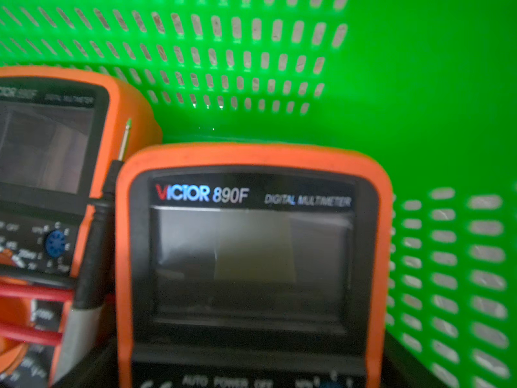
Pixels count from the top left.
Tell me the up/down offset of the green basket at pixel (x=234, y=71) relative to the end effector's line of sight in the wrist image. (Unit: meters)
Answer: up 0.089m
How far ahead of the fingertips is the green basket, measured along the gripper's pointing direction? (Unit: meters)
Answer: ~0.067m
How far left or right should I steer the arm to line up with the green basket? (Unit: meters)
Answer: left 0.009m
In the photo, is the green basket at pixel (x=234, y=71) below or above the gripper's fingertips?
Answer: above
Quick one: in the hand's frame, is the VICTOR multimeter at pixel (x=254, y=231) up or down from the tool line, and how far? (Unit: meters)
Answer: up 0.050m
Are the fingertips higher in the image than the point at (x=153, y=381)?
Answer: yes
